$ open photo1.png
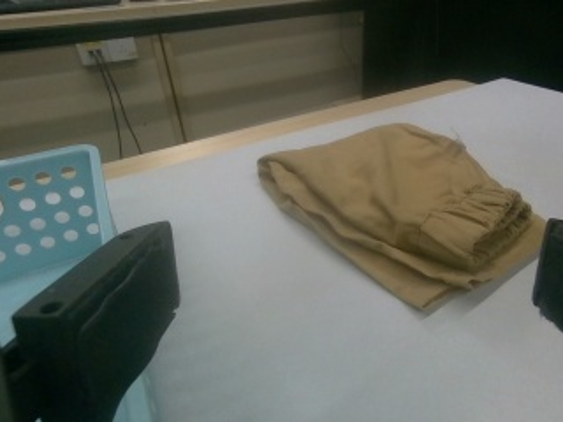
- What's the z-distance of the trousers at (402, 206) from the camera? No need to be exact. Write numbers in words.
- twenty-eight centimetres
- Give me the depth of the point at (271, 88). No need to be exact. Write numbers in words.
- one hundred sixty-one centimetres
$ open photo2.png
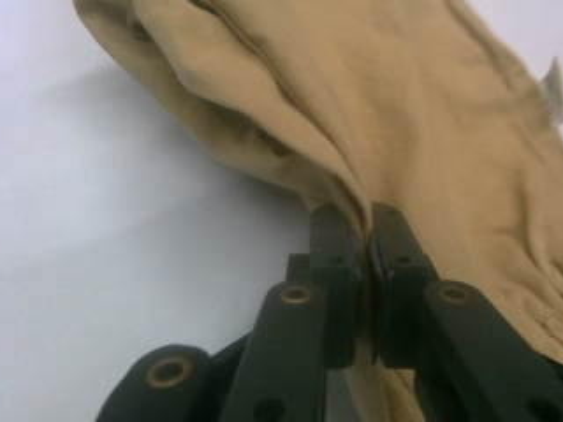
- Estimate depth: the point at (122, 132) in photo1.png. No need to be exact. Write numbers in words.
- one hundred forty centimetres
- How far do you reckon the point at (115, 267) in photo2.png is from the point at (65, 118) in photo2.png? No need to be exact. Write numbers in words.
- five centimetres
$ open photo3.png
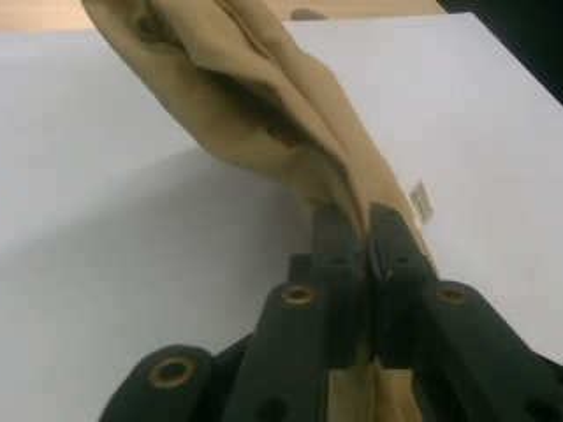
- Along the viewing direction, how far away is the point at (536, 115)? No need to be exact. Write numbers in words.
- thirty-nine centimetres
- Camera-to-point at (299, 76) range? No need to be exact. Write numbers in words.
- ten centimetres
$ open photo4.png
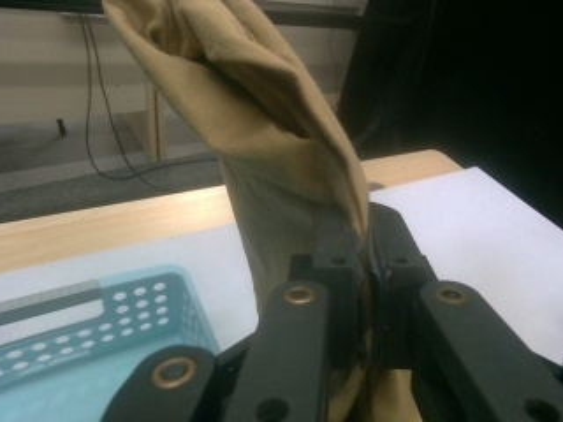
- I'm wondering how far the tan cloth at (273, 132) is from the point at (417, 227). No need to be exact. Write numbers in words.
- fifty centimetres
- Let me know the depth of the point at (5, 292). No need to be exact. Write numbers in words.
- thirty-eight centimetres
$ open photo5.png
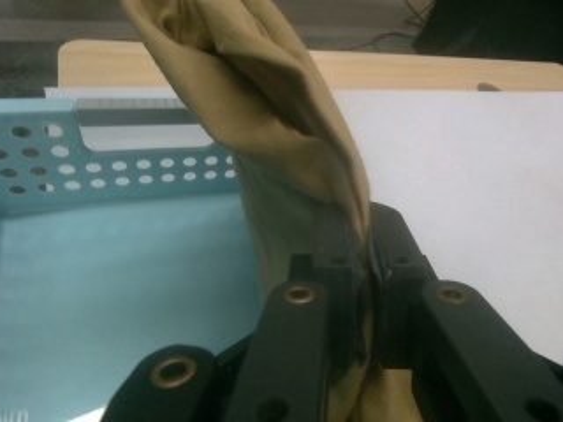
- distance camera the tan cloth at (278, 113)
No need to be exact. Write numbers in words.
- eleven centimetres
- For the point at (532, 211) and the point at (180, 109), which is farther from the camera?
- the point at (532, 211)
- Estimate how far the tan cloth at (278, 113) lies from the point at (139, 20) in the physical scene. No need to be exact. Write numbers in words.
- four centimetres
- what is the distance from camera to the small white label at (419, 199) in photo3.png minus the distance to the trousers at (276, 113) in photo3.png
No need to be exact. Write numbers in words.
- sixteen centimetres
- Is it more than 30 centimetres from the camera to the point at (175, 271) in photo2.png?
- no
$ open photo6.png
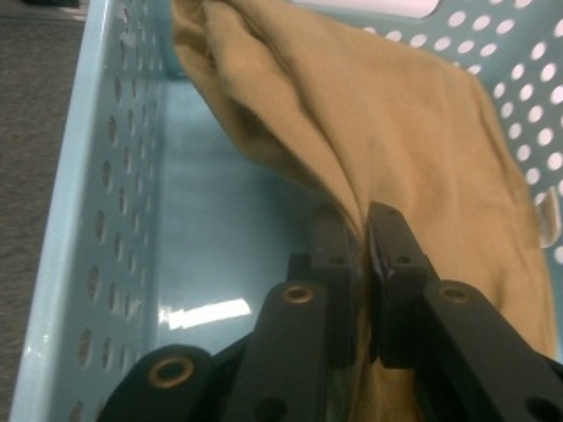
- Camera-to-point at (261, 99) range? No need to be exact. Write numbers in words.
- ten centimetres
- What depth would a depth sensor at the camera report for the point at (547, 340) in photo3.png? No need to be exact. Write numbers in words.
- twenty-three centimetres
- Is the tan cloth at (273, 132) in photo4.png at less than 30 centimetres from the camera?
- yes
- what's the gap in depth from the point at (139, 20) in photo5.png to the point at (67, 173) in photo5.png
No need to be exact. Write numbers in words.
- sixteen centimetres
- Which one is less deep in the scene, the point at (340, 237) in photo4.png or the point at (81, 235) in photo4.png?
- the point at (340, 237) in photo4.png
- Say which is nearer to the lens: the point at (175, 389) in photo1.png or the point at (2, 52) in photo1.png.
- the point at (175, 389) in photo1.png
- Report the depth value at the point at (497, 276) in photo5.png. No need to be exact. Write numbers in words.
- thirty-two centimetres
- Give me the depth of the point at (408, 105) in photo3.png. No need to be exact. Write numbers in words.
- thirty-one centimetres
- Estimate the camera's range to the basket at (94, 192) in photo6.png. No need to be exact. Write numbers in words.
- ten centimetres
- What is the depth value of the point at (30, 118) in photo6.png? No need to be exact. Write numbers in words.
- eighty-seven centimetres
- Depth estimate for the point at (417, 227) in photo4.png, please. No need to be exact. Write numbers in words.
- fifty-six centimetres
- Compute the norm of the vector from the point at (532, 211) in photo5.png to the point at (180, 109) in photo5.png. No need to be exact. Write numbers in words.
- thirty-six centimetres
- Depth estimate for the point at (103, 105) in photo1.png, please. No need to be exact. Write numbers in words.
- one hundred thirty-three centimetres
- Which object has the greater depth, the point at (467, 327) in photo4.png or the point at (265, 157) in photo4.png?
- the point at (265, 157) in photo4.png
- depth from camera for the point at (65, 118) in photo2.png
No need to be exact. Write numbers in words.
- thirteen centimetres
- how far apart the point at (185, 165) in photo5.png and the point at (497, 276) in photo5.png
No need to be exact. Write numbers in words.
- twenty-eight centimetres
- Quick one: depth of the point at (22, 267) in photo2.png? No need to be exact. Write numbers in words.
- eleven centimetres
